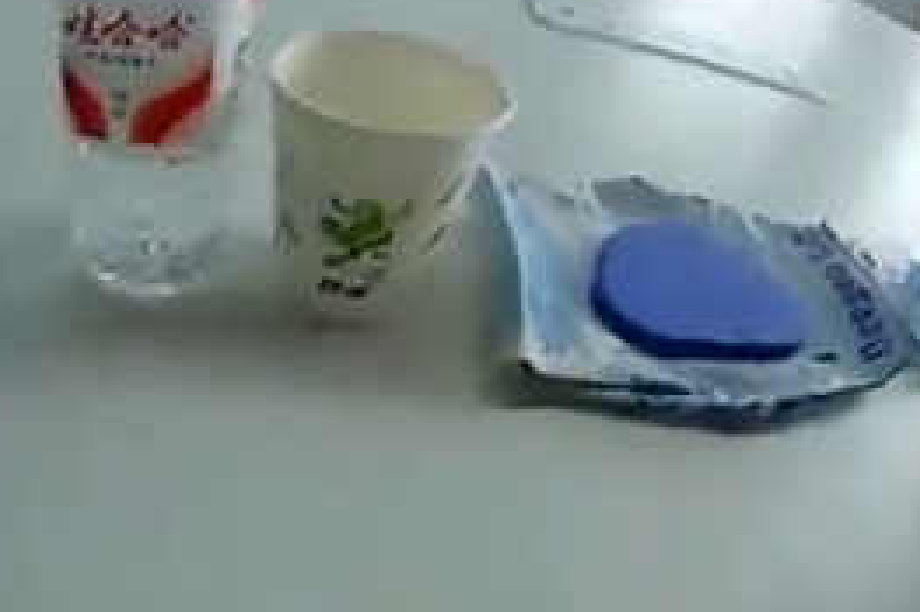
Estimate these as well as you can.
gripper opening for the paper cup:
6.0 centimetres
the paper cup major axis length:
9.3 centimetres
the paper cup z-depth:
19.9 centimetres
nearer the camera, the thin pale strip or the white table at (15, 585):
the white table
